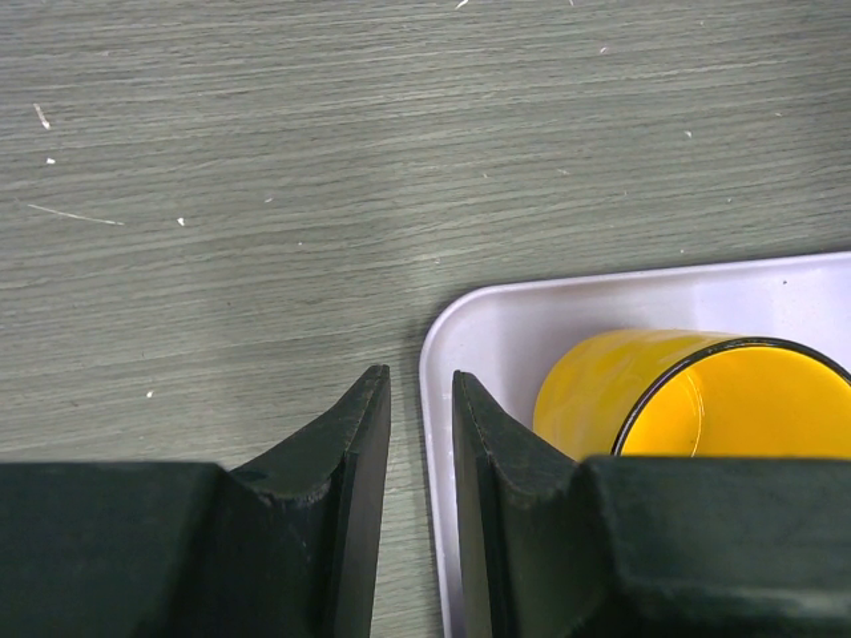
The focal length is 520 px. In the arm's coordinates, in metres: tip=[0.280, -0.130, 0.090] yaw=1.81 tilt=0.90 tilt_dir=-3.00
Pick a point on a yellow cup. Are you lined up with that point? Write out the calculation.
Yellow cup: pixel (678, 392)
Going straight down, the gripper lands at: (399, 362)
Offset right in the picture ≈ 0.120 m
Offset up in the picture ≈ -0.013 m
Picture right, in the arm's axes = (cos(yaw), sin(yaw)) = (cos(1.81), sin(1.81)) = (-0.237, 0.972)
Picture up, in the arm's axes = (-sin(yaw), cos(yaw)) = (-0.972, -0.237)
Move = offset right · picture right + offset up · picture up = 0.120 · (-0.237, 0.972) + (-0.013) · (-0.972, -0.237) = (-0.016, 0.120) m
New position = tip + move = (0.280, -0.130) + (-0.016, 0.120) = (0.264, -0.010) m
Length of the move = √((-0.016)² + 0.120²) = 0.121 m
Lined up (within 0.02 m)? 0.121 ≥ 0.02, so no
